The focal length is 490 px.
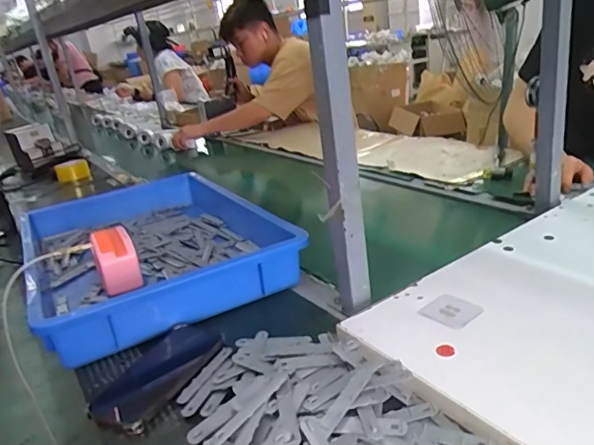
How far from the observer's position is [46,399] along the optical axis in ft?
5.45

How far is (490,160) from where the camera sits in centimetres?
118.5

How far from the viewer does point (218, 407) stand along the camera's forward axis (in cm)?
50.0

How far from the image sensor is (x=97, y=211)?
1133 millimetres

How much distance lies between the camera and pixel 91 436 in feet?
4.99

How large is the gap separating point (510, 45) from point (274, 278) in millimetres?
1500

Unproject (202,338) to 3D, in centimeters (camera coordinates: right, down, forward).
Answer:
(-13.0, 16.0, 67.7)

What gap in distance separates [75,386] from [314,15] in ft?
5.36

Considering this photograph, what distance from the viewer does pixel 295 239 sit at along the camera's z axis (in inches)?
27.40

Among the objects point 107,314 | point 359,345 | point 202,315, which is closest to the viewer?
point 359,345

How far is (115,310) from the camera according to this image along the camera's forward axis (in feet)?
1.95

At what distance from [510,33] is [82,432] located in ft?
6.47

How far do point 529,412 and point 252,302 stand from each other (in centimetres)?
37.4

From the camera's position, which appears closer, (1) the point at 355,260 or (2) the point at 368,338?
(2) the point at 368,338

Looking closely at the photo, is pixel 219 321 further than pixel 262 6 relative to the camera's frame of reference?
No

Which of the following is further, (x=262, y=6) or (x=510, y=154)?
(x=262, y=6)

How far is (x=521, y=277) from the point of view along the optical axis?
1.966 ft

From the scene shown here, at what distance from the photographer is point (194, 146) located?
2008mm

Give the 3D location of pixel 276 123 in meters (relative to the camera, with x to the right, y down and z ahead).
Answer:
(-0.083, -0.410, 2.034)

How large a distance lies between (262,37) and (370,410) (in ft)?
6.42

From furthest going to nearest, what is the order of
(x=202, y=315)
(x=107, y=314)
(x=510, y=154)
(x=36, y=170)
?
(x=36, y=170)
(x=510, y=154)
(x=202, y=315)
(x=107, y=314)

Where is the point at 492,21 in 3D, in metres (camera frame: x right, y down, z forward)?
(0.704, -0.722, 1.767)

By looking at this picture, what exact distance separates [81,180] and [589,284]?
60.53 inches
